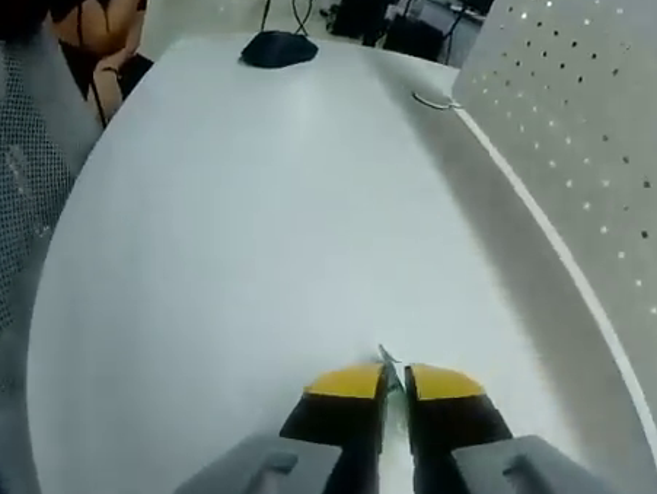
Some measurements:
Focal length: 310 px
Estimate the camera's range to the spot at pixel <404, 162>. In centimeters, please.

Around 24.1cm

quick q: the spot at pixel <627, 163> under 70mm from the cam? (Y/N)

N

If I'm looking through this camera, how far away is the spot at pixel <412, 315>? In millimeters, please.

Around 158mm

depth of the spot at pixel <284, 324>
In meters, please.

Around 0.143m

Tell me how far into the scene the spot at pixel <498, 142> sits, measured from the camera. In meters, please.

Around 0.272m

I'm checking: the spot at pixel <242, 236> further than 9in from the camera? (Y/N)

N

